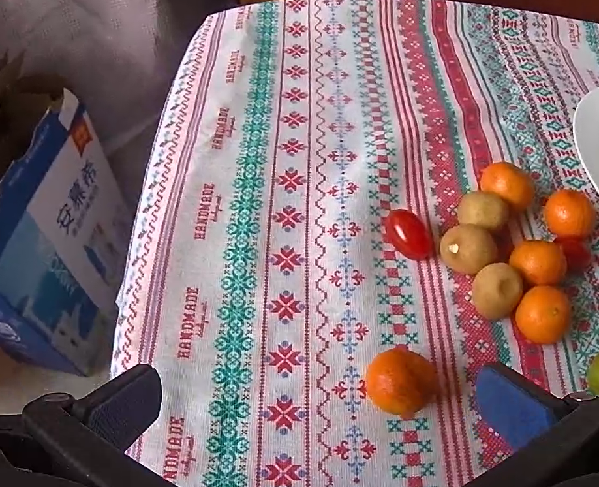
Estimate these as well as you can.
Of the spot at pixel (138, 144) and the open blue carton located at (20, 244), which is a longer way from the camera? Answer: the spot at pixel (138, 144)
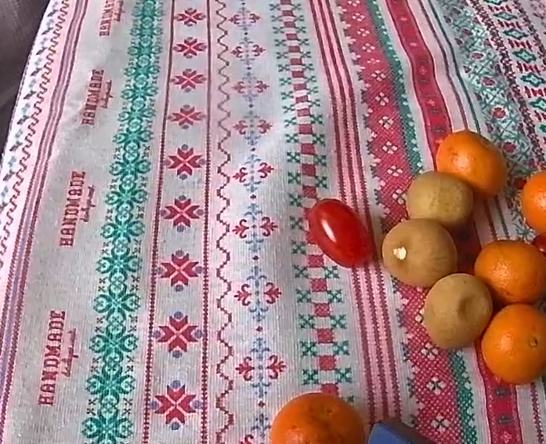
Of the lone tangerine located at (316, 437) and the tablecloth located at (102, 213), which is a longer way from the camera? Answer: the tablecloth
